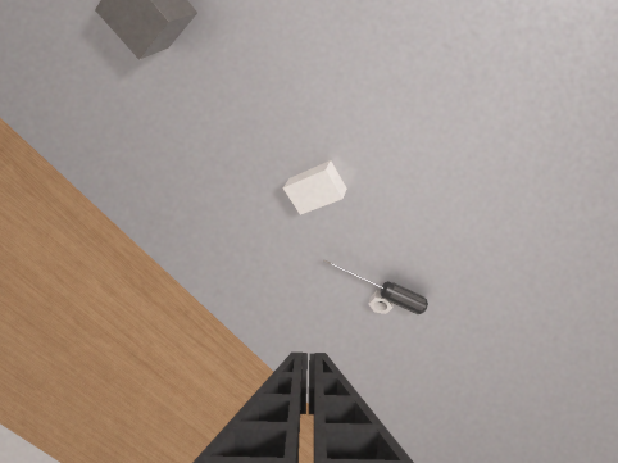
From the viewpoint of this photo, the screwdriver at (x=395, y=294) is 47 cm away.
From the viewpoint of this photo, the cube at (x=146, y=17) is 33 cm away.
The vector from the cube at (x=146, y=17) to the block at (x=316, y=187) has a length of 21 cm.
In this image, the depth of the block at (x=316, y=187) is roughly 41 cm.
